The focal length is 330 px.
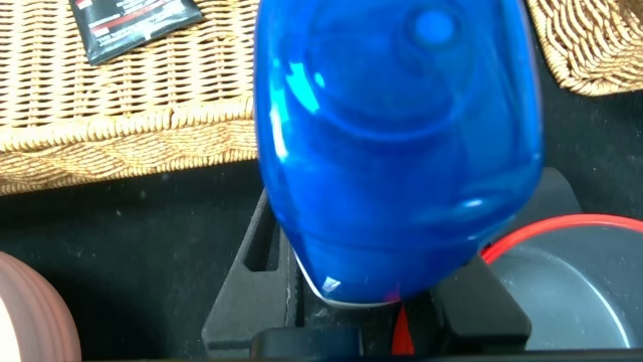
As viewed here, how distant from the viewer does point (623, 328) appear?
18.0cm

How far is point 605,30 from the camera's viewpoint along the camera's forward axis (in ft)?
0.59

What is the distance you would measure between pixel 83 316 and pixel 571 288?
0.28 meters

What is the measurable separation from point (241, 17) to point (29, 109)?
0.15 metres

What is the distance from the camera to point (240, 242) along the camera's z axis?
189 mm

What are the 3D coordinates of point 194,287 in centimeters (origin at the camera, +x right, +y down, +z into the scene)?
(-6.8, 6.1, 18.3)

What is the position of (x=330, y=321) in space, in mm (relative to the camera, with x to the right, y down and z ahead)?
(8, 78, 179)

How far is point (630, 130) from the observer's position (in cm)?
21.0

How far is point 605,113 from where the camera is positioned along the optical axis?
213 mm

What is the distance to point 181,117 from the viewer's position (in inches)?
5.39

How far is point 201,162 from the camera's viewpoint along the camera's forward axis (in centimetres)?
19.6

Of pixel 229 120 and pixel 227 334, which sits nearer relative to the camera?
pixel 227 334

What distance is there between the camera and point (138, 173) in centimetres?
19.4

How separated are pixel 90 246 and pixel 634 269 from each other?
28.9 centimetres

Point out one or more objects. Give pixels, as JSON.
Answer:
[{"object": "blue bottle", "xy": [396, 140]}]

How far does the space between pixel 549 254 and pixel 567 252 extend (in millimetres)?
12

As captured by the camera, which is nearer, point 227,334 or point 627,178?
point 227,334

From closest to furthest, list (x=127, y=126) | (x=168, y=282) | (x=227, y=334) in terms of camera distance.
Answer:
1. (x=227, y=334)
2. (x=127, y=126)
3. (x=168, y=282)
